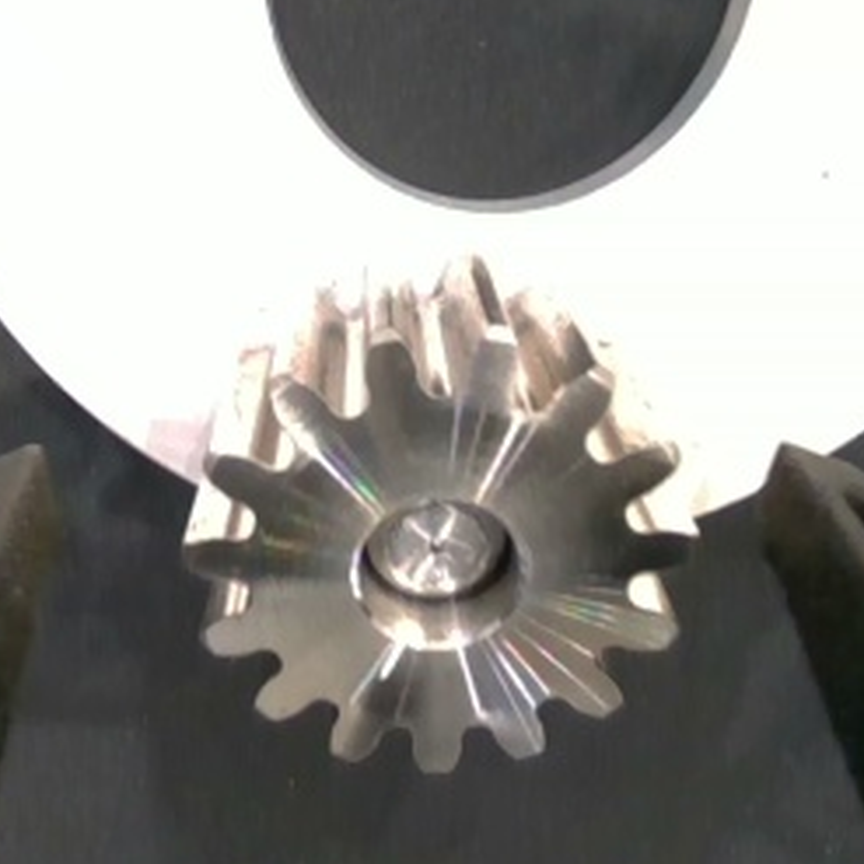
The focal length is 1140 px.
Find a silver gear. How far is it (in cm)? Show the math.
Pixel: (438, 529)
Opposite edges: (276, 652), (619, 381)
Size in pixels = sqrt((619 - 276)**2 + (652 - 381)**2) = 437 px
Physical size ~ 4.3 cm
Distance from the camera = focal length * physical size / size in pixels = 1140 * 4.3 / 437 = 11.2 cm
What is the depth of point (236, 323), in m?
0.14
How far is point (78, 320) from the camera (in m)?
0.14
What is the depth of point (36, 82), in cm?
12.6
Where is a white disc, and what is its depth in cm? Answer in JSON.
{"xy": [788, 264], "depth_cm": 13.0}
